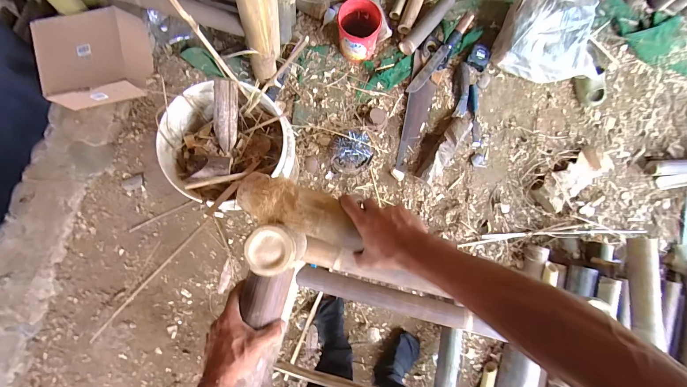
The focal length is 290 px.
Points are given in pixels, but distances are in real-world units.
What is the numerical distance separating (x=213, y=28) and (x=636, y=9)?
1.573 m

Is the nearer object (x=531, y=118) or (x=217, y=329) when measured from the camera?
(x=217, y=329)

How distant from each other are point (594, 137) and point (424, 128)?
0.626 m

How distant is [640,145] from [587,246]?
42.9 centimetres

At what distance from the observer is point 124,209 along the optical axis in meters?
0.992

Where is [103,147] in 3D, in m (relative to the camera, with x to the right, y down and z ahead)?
(-0.814, -0.157, 0.981)

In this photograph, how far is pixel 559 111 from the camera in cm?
107.4

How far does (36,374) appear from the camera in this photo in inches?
36.15

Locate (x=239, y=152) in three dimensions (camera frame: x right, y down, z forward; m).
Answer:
(-0.266, -0.105, 0.741)

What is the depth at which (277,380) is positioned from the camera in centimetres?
98.6

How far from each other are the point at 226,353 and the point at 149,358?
0.825 m

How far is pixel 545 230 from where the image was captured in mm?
1043

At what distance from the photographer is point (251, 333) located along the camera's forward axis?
1.366ft

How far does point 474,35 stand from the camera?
1062 millimetres

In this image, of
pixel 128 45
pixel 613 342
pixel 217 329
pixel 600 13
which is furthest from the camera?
pixel 600 13

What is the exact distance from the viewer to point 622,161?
1.065 metres

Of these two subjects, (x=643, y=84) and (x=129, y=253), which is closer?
(x=129, y=253)

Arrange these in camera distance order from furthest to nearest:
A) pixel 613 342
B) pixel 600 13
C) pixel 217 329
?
pixel 600 13, pixel 217 329, pixel 613 342

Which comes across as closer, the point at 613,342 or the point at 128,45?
the point at 613,342

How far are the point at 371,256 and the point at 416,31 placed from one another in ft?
3.128

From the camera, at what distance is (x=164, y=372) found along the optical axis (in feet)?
3.177

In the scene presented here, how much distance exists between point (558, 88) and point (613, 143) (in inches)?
11.12

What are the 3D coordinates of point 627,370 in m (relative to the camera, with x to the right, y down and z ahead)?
(0.208, 0.130, 0.211)
